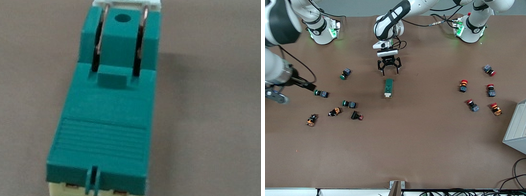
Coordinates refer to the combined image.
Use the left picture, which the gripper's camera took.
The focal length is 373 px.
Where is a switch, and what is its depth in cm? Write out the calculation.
Location: (104, 123)
Edge pixels: (69, 87), (155, 95)
Apparent size = √((155 - 69)² + (95 - 87)²) = 86 px
Real size ≈ 4.3 cm
Depth = focal length · real size / apparent size = 373 · 4.3 / 86 = 18.6 cm
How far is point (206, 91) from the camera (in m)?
0.229
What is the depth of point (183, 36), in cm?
27.2
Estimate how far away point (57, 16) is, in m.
0.293
